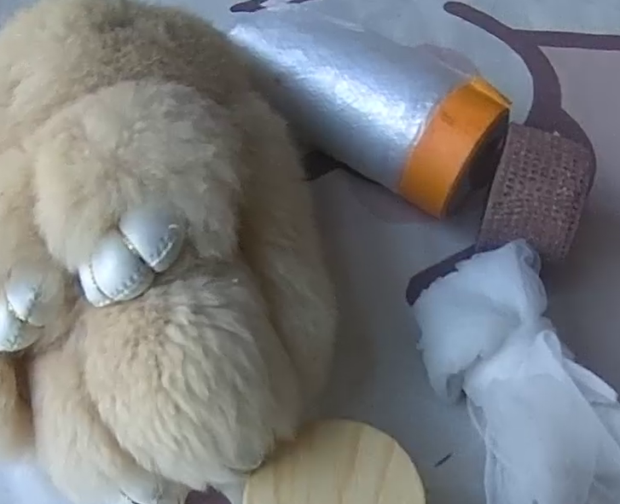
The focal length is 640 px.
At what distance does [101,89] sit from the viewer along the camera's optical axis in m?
0.144

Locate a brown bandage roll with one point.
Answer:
(539, 190)

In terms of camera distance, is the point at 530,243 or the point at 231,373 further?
the point at 530,243

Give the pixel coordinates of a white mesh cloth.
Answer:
(539, 428)

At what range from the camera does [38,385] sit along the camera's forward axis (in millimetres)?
146

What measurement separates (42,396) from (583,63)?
0.815 feet

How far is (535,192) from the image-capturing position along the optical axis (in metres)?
0.173

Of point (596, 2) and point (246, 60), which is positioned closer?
point (246, 60)

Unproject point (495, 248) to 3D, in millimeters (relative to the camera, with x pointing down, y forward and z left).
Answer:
(-3, 184, -54)

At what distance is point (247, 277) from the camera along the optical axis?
14.4 cm

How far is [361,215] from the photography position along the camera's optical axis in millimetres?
212

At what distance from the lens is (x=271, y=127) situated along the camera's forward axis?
177mm

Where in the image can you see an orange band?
[451, 147]

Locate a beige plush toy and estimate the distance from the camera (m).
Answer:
[129,240], 0.131 m

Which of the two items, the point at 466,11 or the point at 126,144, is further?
the point at 466,11

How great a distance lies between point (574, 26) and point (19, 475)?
291 millimetres

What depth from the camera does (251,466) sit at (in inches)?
5.33

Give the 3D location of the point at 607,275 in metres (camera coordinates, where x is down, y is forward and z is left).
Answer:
(0.004, 0.204, -0.102)

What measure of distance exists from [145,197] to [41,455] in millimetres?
73

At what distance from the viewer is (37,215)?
0.132m
